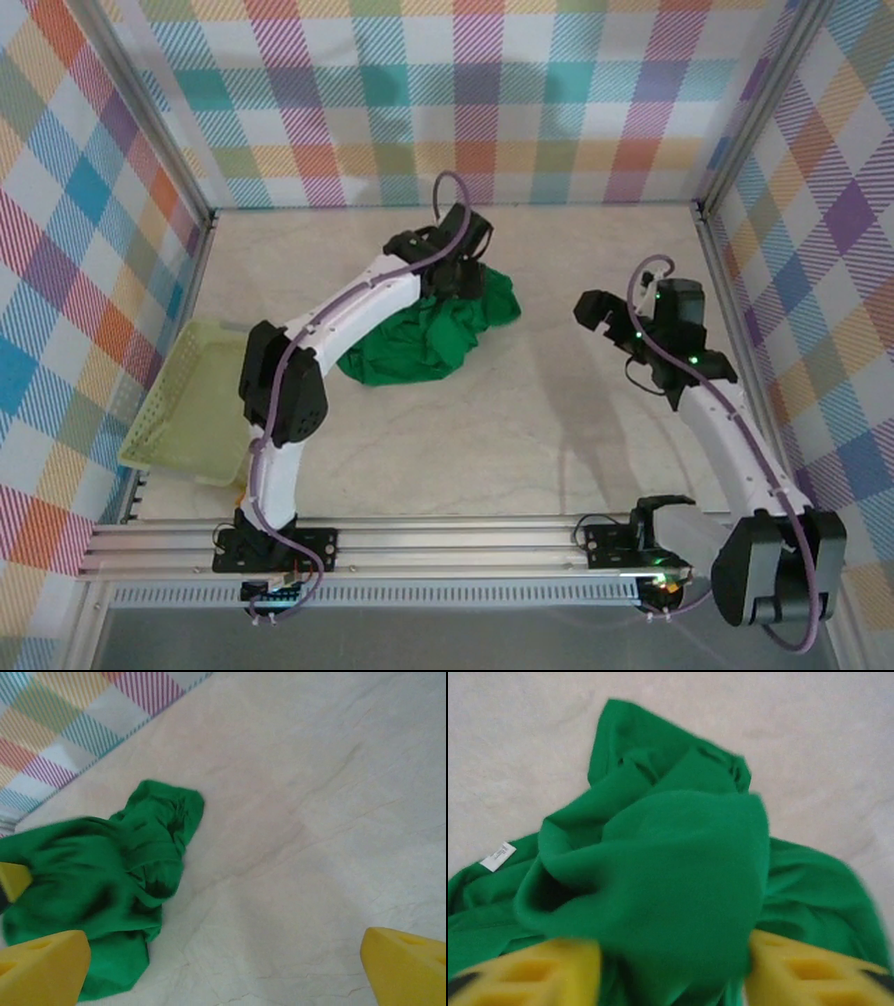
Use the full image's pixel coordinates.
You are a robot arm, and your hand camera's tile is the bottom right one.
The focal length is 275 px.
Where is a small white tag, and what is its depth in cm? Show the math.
Pixel: (499, 856)
Endpoints: (486, 868), (509, 844)
Apparent size = √((509 - 486)² + (868 - 844)²) = 33 px
Real size ≈ 2.7 cm
Depth = focal length · real size / apparent size = 275 · 2.7 / 33 = 22.5 cm
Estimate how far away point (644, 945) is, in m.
0.077
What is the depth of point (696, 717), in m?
0.272
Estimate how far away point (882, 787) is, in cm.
28.0
